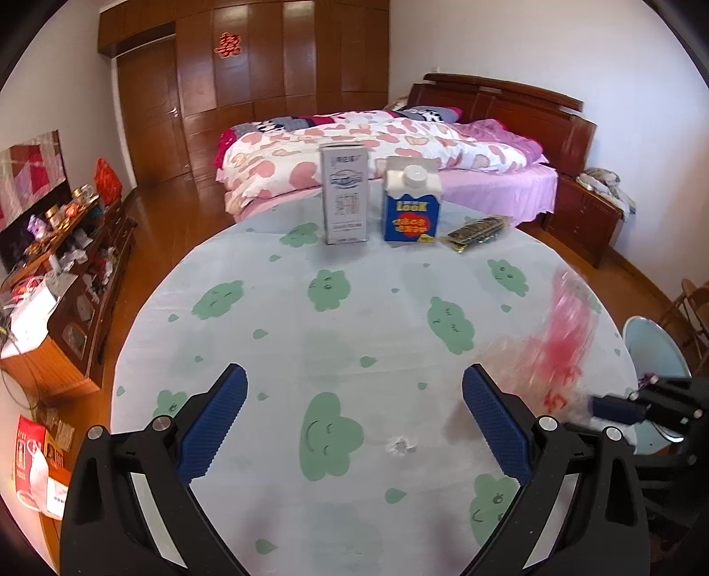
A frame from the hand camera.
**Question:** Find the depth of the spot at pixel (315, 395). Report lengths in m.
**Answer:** approx. 0.198 m

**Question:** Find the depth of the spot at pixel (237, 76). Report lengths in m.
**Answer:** approx. 2.111 m

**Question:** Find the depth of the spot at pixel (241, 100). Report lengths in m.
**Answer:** approx. 2.330 m

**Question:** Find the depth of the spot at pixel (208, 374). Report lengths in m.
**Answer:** approx. 0.202 m

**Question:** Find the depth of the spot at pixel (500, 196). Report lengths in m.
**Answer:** approx. 1.199 m

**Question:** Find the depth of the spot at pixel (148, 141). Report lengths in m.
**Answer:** approx. 2.291 m

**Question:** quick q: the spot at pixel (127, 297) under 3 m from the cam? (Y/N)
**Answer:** Y

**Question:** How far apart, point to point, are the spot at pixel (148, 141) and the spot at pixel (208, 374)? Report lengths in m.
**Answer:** approx. 3.774 m

